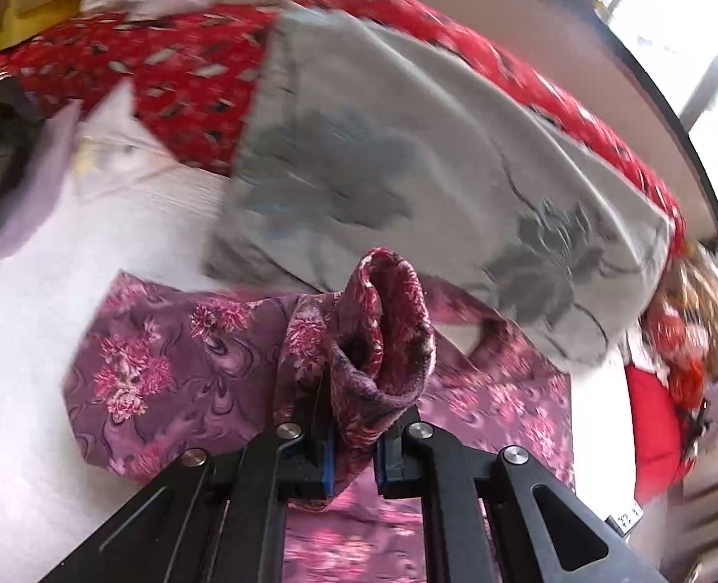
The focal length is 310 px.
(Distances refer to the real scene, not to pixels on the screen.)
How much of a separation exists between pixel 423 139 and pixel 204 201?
28.9 centimetres

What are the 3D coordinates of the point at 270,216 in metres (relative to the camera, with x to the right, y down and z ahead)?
(-0.080, -0.068, 0.270)

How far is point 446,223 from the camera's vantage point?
24.2 cm

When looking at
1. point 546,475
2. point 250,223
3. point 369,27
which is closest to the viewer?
point 546,475

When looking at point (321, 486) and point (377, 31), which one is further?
point (377, 31)

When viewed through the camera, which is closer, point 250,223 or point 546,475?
point 546,475

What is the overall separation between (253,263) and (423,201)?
0.167 metres

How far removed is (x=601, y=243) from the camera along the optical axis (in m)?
0.264

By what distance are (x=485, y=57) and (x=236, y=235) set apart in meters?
0.317

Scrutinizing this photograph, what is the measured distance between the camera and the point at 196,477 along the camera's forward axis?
0.188ft

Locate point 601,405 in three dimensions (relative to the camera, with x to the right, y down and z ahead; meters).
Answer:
(0.354, 0.166, 0.329)

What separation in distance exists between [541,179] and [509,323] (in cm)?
14.5

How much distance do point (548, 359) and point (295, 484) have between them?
365 mm

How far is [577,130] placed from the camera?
265 millimetres

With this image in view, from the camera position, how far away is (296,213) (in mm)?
269

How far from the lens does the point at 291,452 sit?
7.2cm

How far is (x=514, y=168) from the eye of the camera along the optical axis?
230 millimetres

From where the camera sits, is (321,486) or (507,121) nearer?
(321,486)

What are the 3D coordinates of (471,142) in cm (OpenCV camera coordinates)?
(9.1, -12.0, 21.9)

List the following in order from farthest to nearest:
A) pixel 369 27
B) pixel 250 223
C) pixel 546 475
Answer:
pixel 250 223 > pixel 369 27 > pixel 546 475

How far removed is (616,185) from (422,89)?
24.6 centimetres

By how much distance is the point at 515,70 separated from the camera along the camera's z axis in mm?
246

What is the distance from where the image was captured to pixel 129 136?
1.066ft
